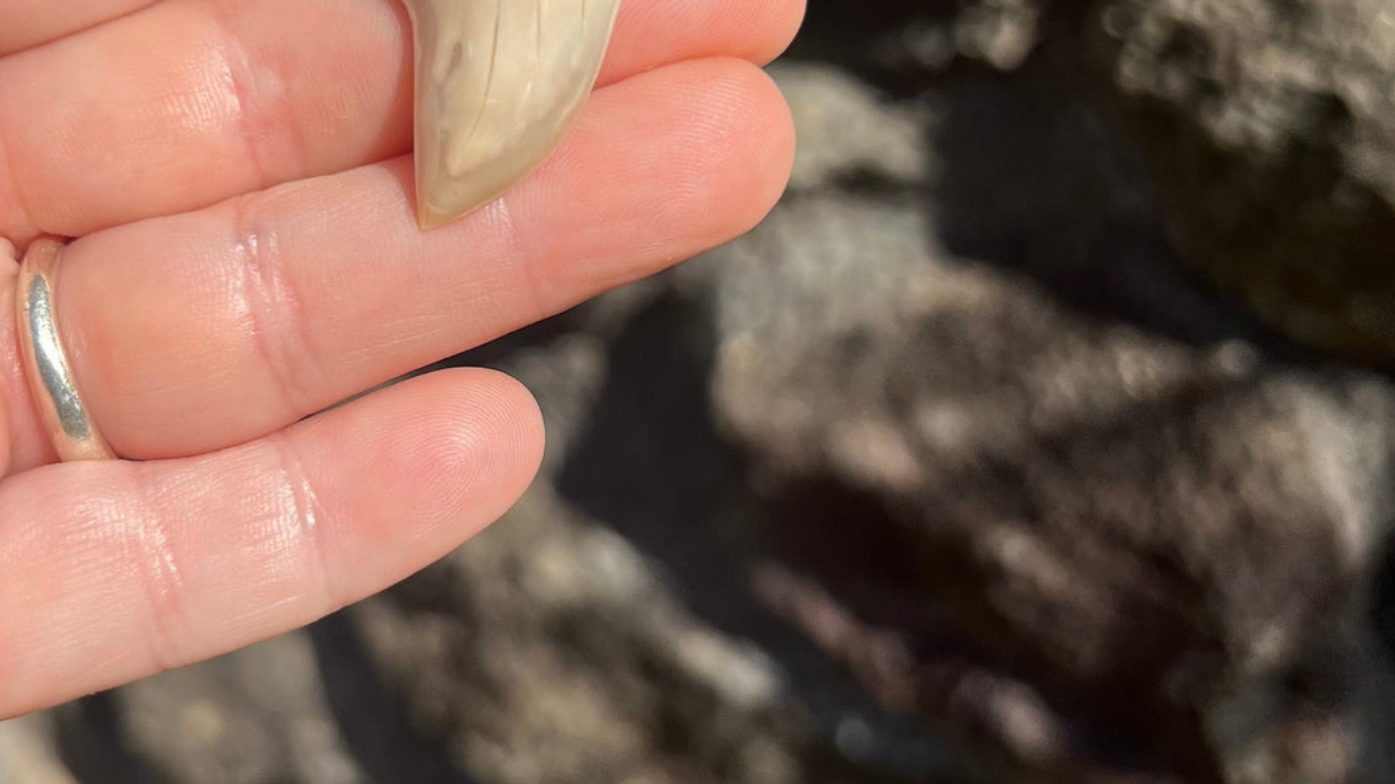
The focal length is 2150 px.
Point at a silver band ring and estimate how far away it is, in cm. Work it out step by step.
Position in the image: (51, 356)
Edges: (30, 246), (74, 457)
Apparent size = sqrt((74 - 30)^2 + (457 - 246)^2) = 216 px
Actual size ≈ 1.9 cm
Depth = focal length * actual size / apparent size = 2150 * 1.9 / 216 = 18.9 cm
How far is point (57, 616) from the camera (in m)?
0.18
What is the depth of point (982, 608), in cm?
20.7
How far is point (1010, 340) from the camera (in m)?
0.21
